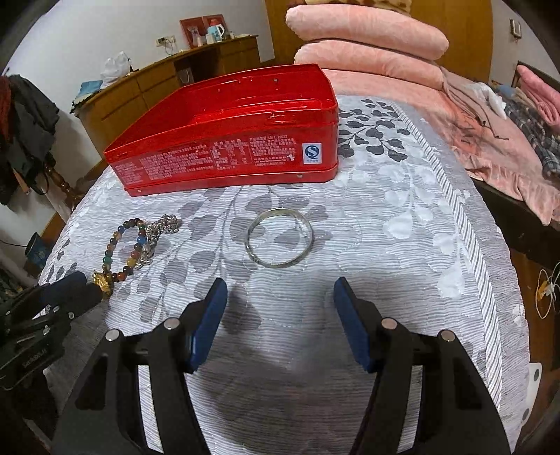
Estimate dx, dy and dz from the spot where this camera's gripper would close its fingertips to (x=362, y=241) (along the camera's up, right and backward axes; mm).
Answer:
(28, 55, -12)

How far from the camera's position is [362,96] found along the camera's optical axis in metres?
0.316

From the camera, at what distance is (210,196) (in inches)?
7.51

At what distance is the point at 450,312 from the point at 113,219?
329 millimetres

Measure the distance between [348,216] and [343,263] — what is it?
0.040 m

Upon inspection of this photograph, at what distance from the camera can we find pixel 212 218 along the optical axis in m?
0.173

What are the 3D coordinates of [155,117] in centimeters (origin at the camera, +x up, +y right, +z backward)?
(16.7, -18.7, -24.8)

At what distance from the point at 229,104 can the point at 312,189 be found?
26.9 centimetres

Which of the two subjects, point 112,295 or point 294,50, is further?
point 294,50

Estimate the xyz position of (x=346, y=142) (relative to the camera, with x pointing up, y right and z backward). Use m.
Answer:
(0.097, 0.073, -0.220)

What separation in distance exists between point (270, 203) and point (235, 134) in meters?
0.063

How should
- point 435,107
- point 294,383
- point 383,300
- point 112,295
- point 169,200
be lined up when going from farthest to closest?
point 435,107 → point 169,200 → point 112,295 → point 383,300 → point 294,383

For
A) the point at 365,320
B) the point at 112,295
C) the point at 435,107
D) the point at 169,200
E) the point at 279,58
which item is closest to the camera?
the point at 365,320

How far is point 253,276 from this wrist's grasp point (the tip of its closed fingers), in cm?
2.1

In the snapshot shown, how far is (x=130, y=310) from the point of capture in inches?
4.99

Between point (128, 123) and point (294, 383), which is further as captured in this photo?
point (128, 123)

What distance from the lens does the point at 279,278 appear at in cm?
13.3

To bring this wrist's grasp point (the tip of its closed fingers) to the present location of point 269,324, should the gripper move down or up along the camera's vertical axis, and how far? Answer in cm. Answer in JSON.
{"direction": "down", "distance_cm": 1.8}

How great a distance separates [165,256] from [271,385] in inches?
4.88

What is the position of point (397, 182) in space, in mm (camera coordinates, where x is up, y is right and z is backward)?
(43, 106, -172)

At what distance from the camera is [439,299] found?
0.347ft

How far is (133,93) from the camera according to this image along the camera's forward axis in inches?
40.37

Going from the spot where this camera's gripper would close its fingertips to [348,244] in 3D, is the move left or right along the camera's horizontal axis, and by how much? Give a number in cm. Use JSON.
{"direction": "right", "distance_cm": 4.5}

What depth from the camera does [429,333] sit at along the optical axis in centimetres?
9.5

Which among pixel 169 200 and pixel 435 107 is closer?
pixel 169 200

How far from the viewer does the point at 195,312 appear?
7.8 cm

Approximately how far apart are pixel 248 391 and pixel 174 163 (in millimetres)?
189
